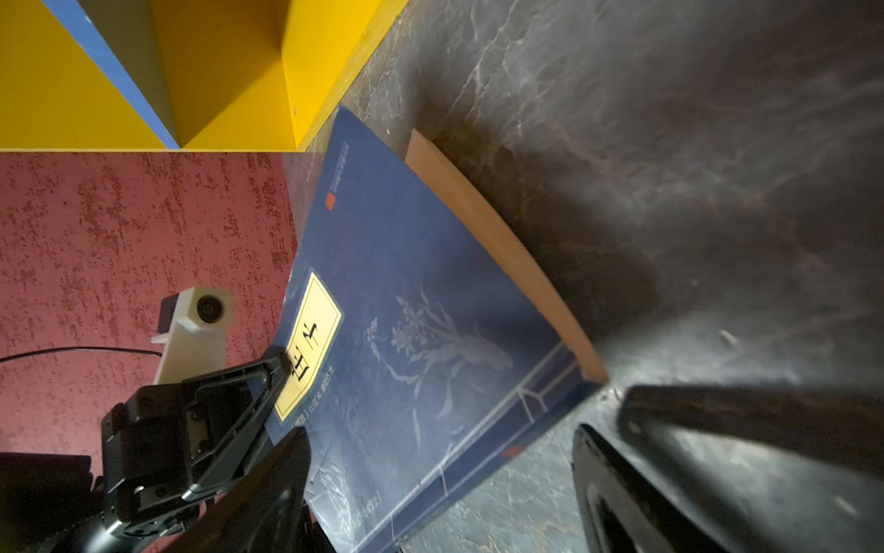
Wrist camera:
Judged from the camera's view, is the sentence 'the yellow label at (317, 319) is not on the gripper's left' false or true?
A: false
B: true
-> A
If the true camera distance of the yellow label at (317, 319) were mistakenly recorded as the distance of the outermost navy book at (437, 371), would the recorded value for the outermost navy book at (437, 371) be too high or too low?
A: too high
B: too low
-> A
